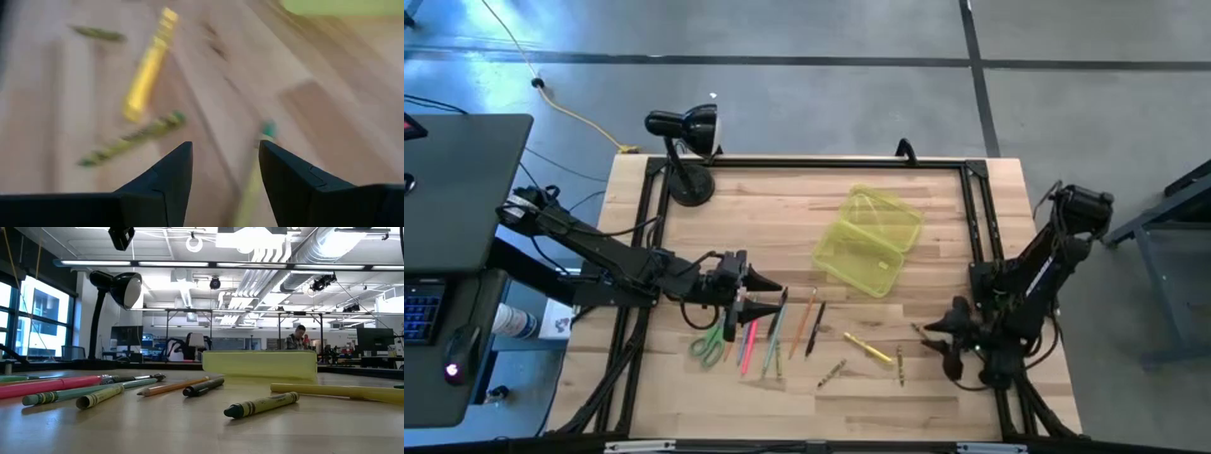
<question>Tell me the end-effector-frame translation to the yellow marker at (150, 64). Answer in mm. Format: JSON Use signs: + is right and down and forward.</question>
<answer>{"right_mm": -63, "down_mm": -32, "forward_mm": 101}</answer>
